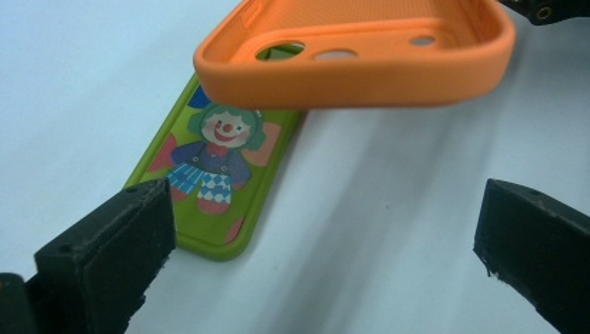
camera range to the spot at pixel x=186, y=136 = 187 mm.
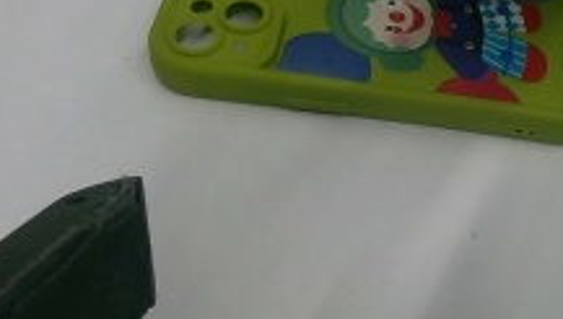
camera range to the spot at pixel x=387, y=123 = 182 mm.
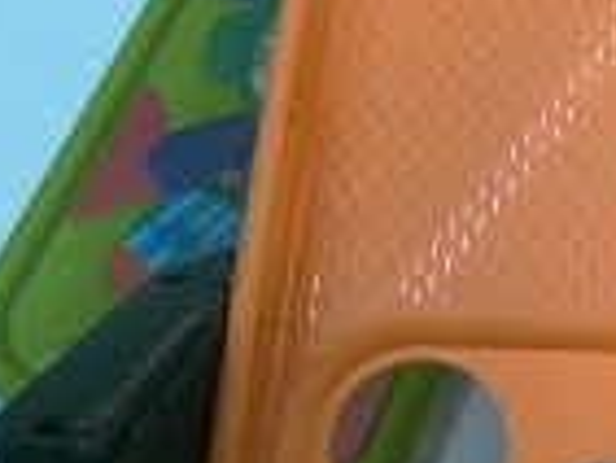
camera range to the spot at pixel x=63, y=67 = 202 mm.
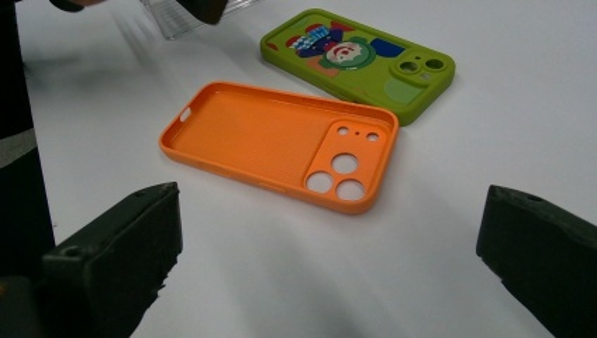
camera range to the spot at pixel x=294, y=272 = 158 mm.
